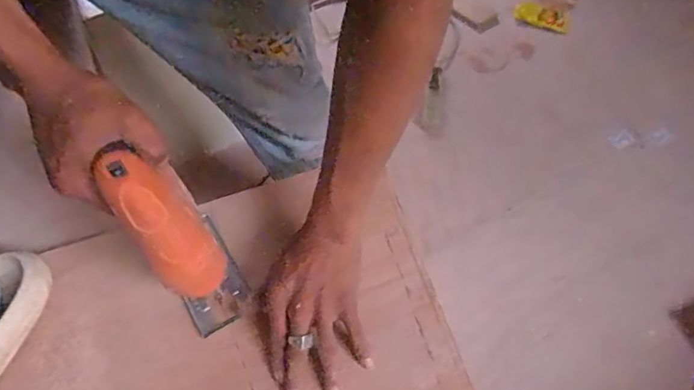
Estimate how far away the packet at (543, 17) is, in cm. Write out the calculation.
Edges: (513, 8), (566, 23)
Actual size: about 16.0 cm
Size in pixels = sqrt((566 - 513)^2 + (23 - 8)^2) = 55 px
Focal length: about 470 px
Distance = focal length * actual size / size in pixels = 470 * 16.0 / 55 = 136.7 cm
